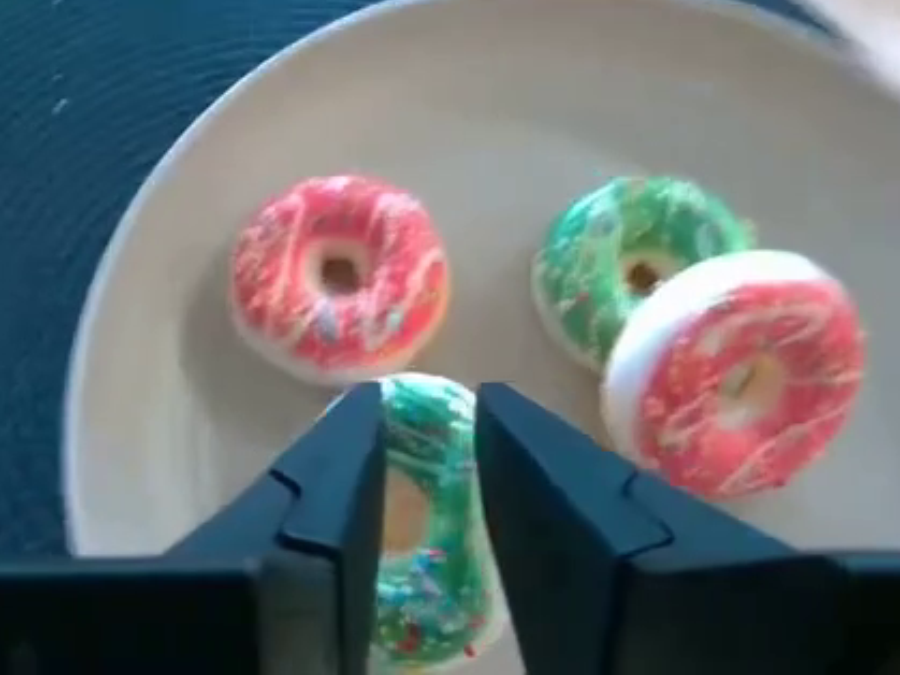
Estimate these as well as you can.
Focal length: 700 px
**Which way, and how far, should the hand shift sideways to be centered on the beige plate near (535, 95)?
A: left by 3.2 cm B: right by 3.2 cm**
B

**gripper to the green-iced donut near (434, 525) move?? left right up down fwd back
A: left by 0.0 cm, down by 2.1 cm and back by 0.2 cm B: left by 0.0 cm, up by 2.1 cm and back by 0.2 cm**
A

**What's the distance from my viewpoint to the beige plate near (535, 95)?
A: 29.1 cm B: 46.1 cm C: 18.4 cm**
C

